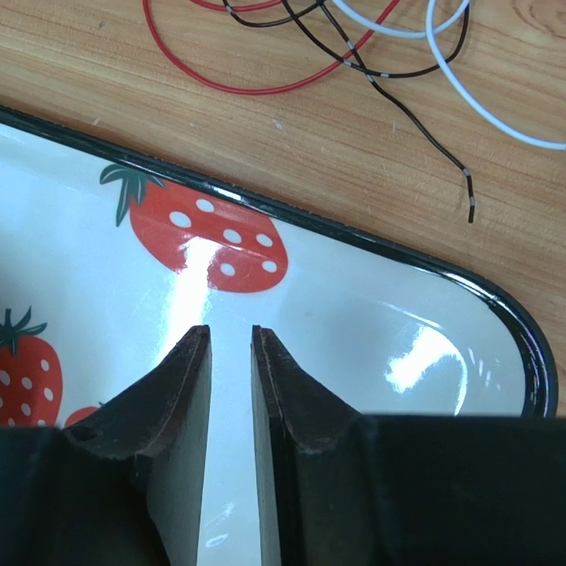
Query: Distance, please: fingertips to the white strawberry-printed tray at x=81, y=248.
Result: about 9.5 cm
